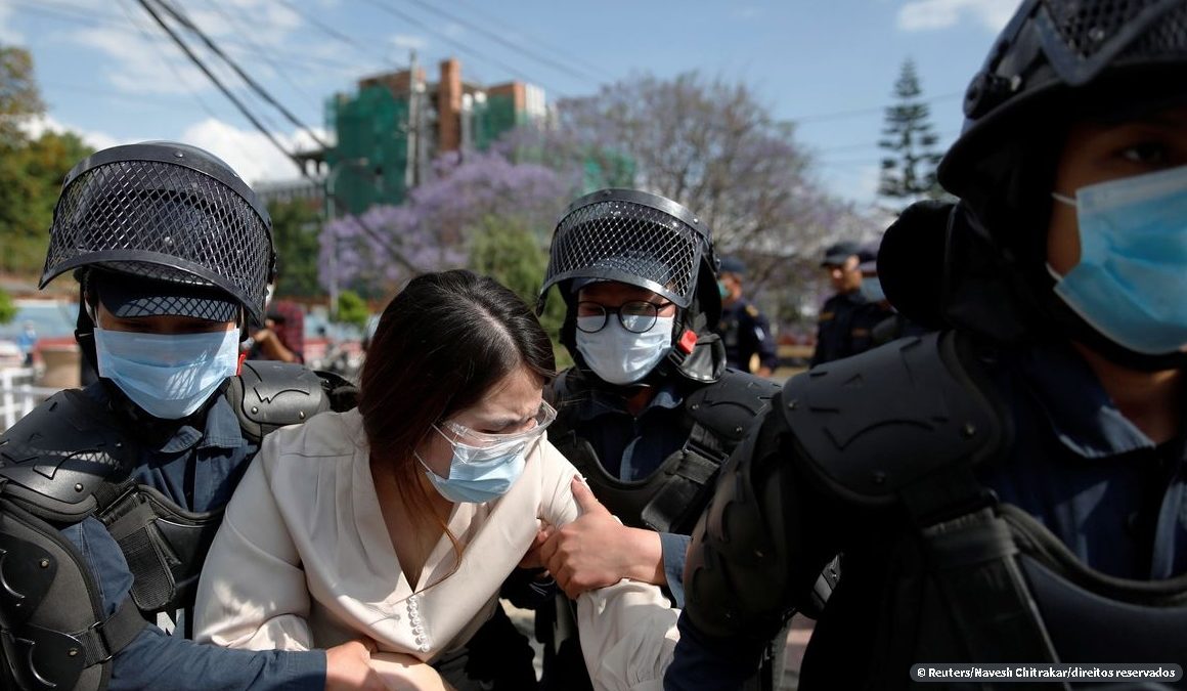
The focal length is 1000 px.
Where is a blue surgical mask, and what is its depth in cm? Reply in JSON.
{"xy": [168, 366], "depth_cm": 118.0}
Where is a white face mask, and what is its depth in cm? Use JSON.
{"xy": [624, 349], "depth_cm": 148.6}
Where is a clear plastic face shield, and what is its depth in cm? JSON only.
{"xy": [495, 443], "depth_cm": 121.4}
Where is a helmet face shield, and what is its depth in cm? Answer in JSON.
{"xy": [164, 221], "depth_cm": 114.8}
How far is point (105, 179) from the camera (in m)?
1.158
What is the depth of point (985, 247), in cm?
83.6
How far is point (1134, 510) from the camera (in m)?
0.772
